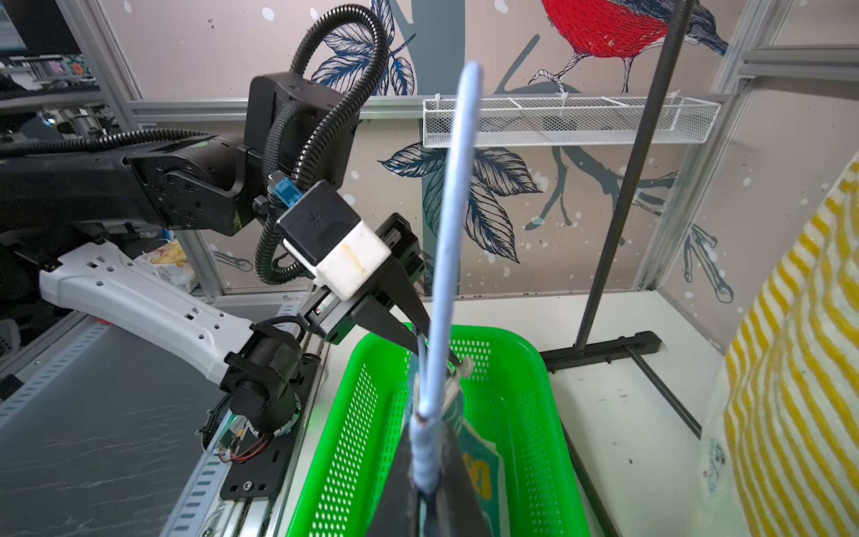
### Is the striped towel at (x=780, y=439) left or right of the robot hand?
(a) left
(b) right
(b)

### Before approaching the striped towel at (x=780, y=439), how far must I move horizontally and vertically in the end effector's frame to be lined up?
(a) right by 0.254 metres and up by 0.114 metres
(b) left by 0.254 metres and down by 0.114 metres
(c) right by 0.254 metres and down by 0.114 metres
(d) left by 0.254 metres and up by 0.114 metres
(c)

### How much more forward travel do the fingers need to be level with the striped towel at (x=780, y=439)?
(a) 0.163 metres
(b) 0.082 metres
(b)

